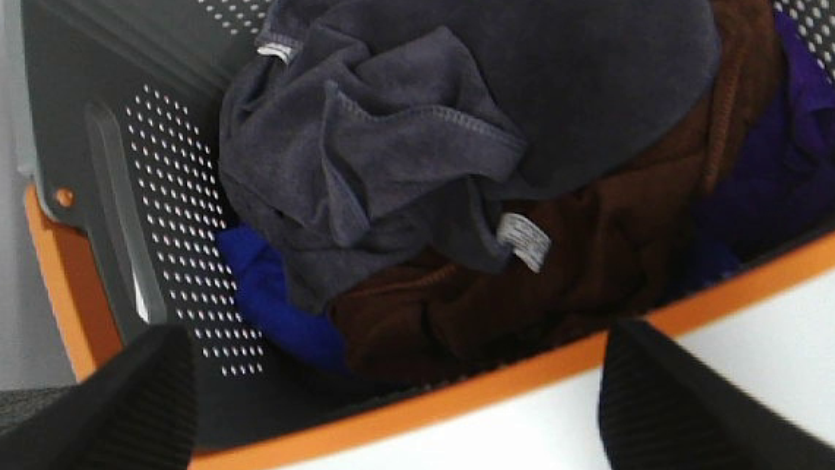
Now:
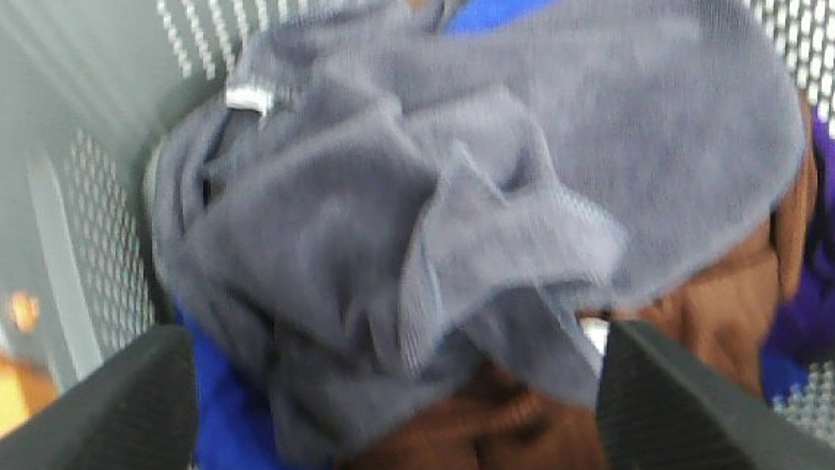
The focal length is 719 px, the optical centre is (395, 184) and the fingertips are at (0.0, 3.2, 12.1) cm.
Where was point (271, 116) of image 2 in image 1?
[291, 62]
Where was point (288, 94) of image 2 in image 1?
[299, 44]
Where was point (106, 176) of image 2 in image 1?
[175, 114]
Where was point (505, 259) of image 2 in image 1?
[412, 164]
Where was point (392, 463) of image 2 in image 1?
[354, 311]
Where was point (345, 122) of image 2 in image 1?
[314, 67]
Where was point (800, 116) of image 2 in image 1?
[714, 27]
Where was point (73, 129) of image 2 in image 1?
[139, 85]
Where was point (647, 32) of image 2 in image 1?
out of view
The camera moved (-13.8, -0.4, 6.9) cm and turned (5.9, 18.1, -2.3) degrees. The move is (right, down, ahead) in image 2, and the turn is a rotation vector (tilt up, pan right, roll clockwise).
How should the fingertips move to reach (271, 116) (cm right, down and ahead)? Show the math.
In image 1: (291, 62)
Lens distortion: small
Without the rotation = (291, 62) rotated by (-5.9, -18.1, 2.3) degrees = (46, 120)
Parallax in x = 46 − 271 = -225 px
Pixels from centre = 46 − 395 = -349 px
Depth = (focal length × move right − pixels from centre × move ahead) ÷ parallax = (719 × (-13.8) − (-349) × 6.9) ÷ (-225) = (-9922.2 − (-2408.1)) ÷ (-225) = -7514.1 ÷ (-225) = 33.4 cm
Right of the camera = (x − centre x) × depth ÷ focal length = (271 − 395) × 33.4 ÷ 719 = -5.8 cm
Down from the camera = (y − centre y) × depth ÷ focal length = (116 − 184) × 33.4 ÷ 719 = -3.2 cm
From the fingertips = (right, down, depth) − fingertips = (-5.8, -3.2, 33.4) − (0.0, 3.2, 12.1) = (-5.8, -6.4, 21.3) cm
Would the fingertips close on that exact spot? no
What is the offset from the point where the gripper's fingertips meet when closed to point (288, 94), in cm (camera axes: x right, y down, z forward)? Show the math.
In image 1: (299, 44)
Lens distortion: small
Without the rotation = (299, 44) rotated by (-5.9, -18.1, 2.3) degrees = (57, 101)
Parallax in x = 57 − 288 = -231 px
Pixels from centre = 57 − 395 = -338 px
Depth = (focal length × move right − pixels from centre × move ahead) ÷ parallax = (719 × (-13.8) − (-338) × 6.9) ÷ (-231) = (-9922.2 − (-2332.2)) ÷ (-231) = -7590 ÷ (-231) = 32.9 cm
Right of the camera = (x − centre x) × depth ÷ focal length = (288 − 395) × 32.9 ÷ 719 = -4.9 cm
Down from the camera = (y − centre y) × depth ÷ focal length = (94 − 184) × 32.9 ÷ 719 = -4.1 cm
From the fingertips = (right, down, depth) − fingertips = (-4.9, -4.1, 32.9) − (0.0, 3.2, 12.1) = (-4.9, -7.3, 20.8) cm
Would the fingertips close on that exact spot? no
